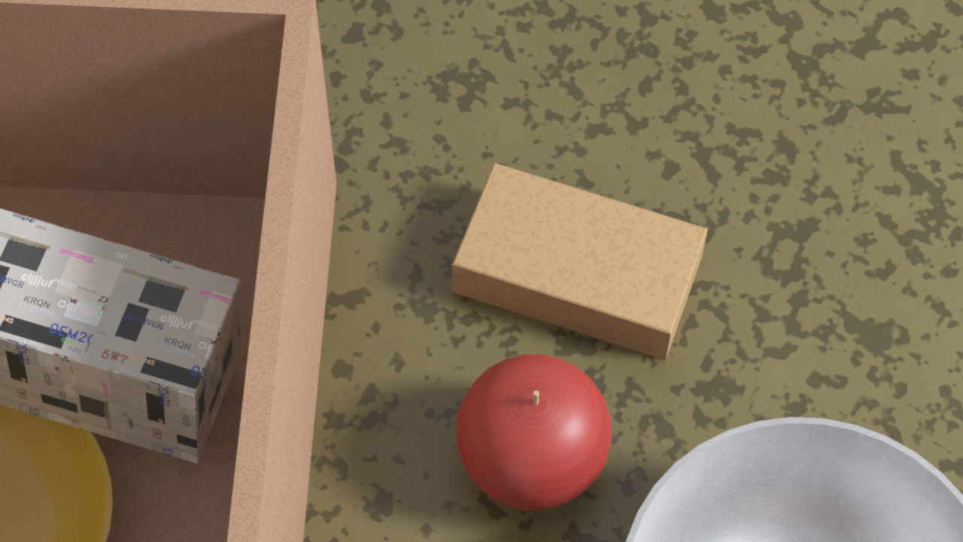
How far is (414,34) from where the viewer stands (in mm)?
1127

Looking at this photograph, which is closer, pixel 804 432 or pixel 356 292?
pixel 804 432

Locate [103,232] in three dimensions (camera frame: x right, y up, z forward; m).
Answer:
(-0.194, 0.020, 1.066)

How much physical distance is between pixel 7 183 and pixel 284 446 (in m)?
0.272

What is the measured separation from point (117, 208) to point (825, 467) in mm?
384

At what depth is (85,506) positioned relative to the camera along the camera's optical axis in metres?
0.981

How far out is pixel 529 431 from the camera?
0.946m

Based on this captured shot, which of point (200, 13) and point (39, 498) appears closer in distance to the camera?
point (200, 13)

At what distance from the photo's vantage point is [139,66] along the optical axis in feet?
3.186

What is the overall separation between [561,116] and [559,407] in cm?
21.0

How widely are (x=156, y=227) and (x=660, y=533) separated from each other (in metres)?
0.309

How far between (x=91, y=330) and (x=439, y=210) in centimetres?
22.2

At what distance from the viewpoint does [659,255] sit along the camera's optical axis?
3.374ft

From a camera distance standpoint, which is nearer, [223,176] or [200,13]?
[200,13]

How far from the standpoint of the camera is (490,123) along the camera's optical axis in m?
1.101

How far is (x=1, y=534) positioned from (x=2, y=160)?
19.5 centimetres

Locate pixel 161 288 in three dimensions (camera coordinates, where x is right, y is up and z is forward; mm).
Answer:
(-145, -8, 939)

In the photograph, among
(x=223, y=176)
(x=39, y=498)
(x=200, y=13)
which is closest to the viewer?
(x=200, y=13)

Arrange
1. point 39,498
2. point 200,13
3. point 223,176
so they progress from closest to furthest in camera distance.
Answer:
point 200,13 < point 39,498 < point 223,176

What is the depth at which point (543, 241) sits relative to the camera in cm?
103.2

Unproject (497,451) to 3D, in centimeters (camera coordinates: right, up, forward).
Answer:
(0.7, -8.3, 95.0)

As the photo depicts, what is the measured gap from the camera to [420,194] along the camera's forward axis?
1.080 metres

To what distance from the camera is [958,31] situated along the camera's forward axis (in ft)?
3.705
